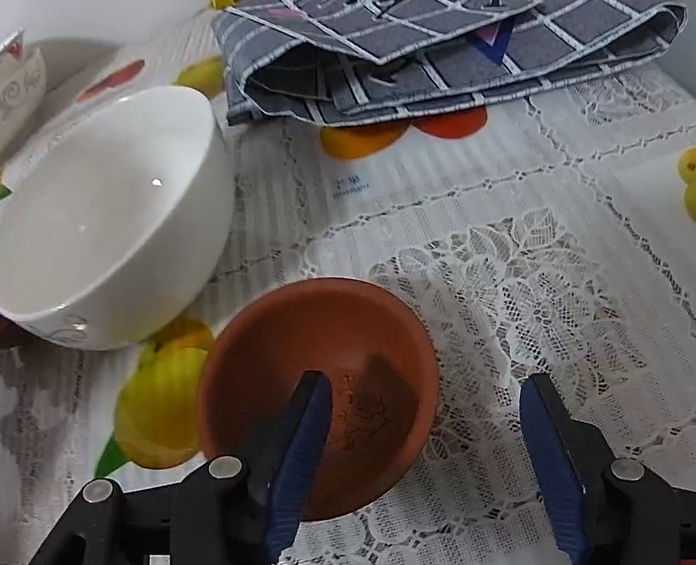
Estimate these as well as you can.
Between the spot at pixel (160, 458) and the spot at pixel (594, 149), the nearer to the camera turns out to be the spot at pixel (160, 458).
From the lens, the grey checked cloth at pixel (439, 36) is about 19.7 centimetres away.
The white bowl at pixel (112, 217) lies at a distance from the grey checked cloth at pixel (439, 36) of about 18.9 centimetres.
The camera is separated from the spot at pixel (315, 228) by 18.9 centimetres.
